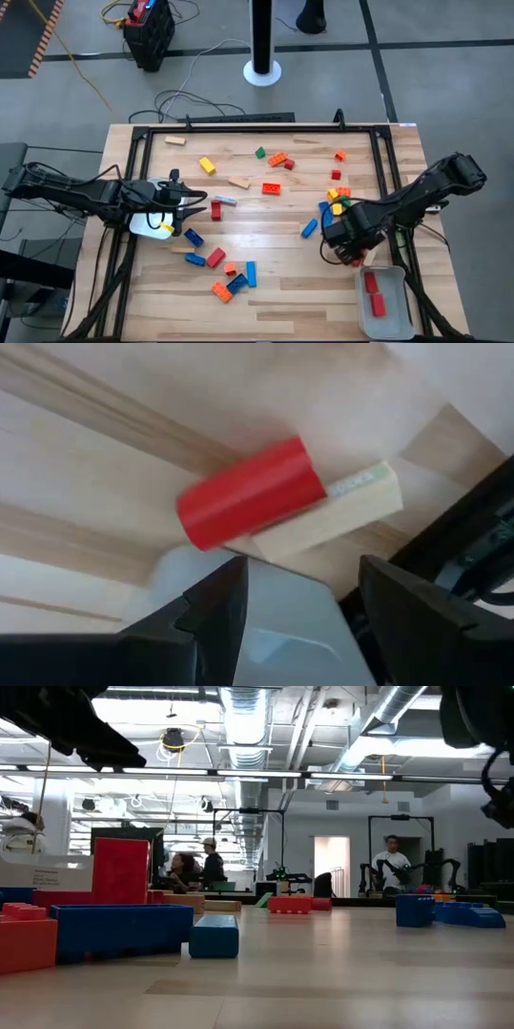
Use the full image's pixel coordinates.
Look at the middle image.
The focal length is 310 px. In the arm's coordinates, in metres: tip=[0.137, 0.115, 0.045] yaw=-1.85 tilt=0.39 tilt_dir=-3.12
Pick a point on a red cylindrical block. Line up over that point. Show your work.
Red cylindrical block: at (245, 494)
Where the gripper would land: (296, 509)
Gap right in the picture ≈ -0.020 m
Gap up in the picture ≈ 0.008 m
Picture right, in the arm's axes = (cos(yaw), sin(yaw)) = (cos(-1.85), sin(-1.85)) = (-0.276, -0.961)
Picture up, in the arm's axes = (-sin(yaw), cos(yaw)) = (0.961, -0.276)
Move = gap right * picture right + gap up * picture up = -0.020 * (-0.276, -0.961) + 0.008 * (0.961, -0.276) = (0.013, 0.017) m
Goal = tip + move = (0.137, 0.115) + (0.013, 0.017) = (0.150, 0.132) m
Length of the move = sqrt(0.013^2 + 0.017^2) = 0.021 m
Lined up already (within 0.02 m)? 0.021 >= 0.02, so no
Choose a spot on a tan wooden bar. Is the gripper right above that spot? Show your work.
Tan wooden bar: at (336, 514)
Where the gripper would land: (296, 509)
Gap right in the picture ≈ 0.024 m
Gap up in the picture ≈ -0.018 m
Picture right, in the arm's axes = (cos(yaw), sin(yaw)) = (cos(-1.85), sin(-1.85)) = (-0.276, -0.961)
Picture up, in the arm's axes = (-sin(yaw), cos(yaw)) = (0.961, -0.276)
Move = gap right * picture right + gap up * picture up = 0.024 * (-0.276, -0.961) + (-0.018) * (0.961, -0.276) = (-0.024, -0.018) m
Goal = tip + move = (0.137, 0.115) + (-0.024, -0.018) = (0.113, 0.097) m
Length of the move = sqrt((-0.024)^2 + (-0.018)^2) = 0.030 m
Lined up (within 0.02 m)? 0.030 >= 0.02, so no
